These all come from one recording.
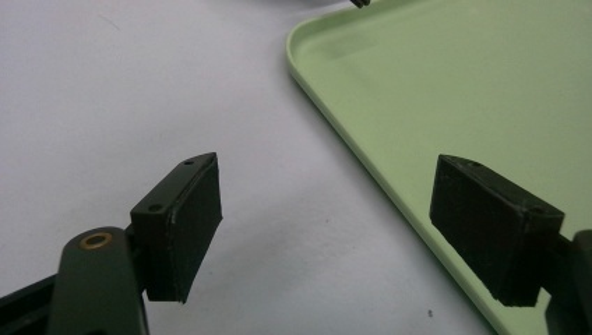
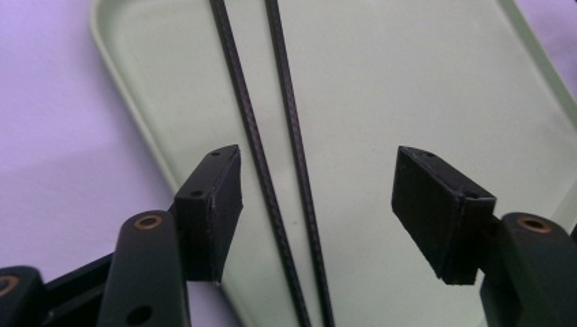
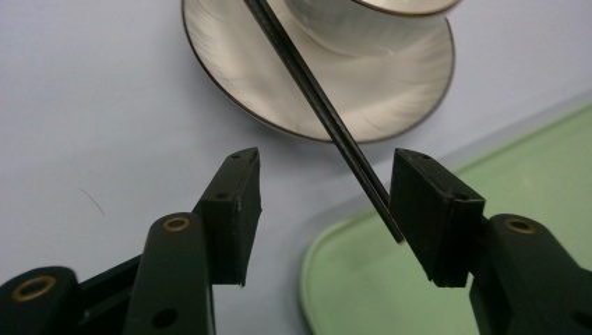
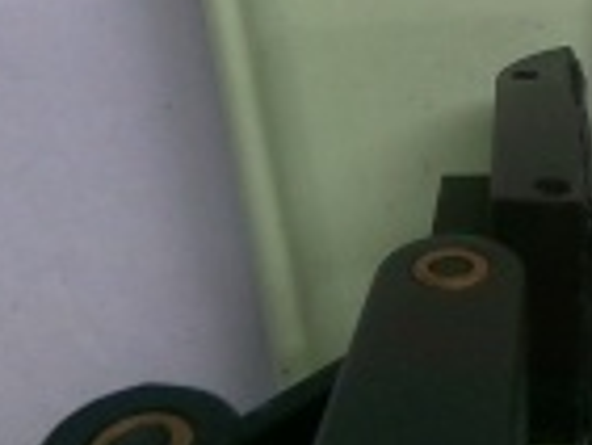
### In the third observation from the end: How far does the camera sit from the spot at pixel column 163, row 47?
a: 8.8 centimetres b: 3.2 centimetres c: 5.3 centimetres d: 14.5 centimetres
d

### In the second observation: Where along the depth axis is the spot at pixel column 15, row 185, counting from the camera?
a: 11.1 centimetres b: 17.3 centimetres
a

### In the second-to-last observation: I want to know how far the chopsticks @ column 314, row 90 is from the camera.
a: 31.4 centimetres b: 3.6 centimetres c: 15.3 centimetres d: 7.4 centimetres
c

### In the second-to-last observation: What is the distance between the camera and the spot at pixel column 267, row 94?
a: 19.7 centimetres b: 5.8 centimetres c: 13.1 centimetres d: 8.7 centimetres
a

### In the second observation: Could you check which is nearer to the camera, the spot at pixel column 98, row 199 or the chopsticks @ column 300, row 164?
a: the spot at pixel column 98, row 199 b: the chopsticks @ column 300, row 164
a

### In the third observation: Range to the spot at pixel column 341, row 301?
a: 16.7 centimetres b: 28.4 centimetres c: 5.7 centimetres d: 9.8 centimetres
a

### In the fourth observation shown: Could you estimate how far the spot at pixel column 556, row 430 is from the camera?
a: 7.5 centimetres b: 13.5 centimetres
a

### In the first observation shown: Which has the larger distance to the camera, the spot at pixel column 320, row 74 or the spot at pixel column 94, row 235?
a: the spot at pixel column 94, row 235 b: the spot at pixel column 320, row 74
b

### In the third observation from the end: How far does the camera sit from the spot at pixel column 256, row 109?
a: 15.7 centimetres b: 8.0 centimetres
a

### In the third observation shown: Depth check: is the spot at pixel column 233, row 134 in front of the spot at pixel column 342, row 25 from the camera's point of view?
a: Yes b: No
b

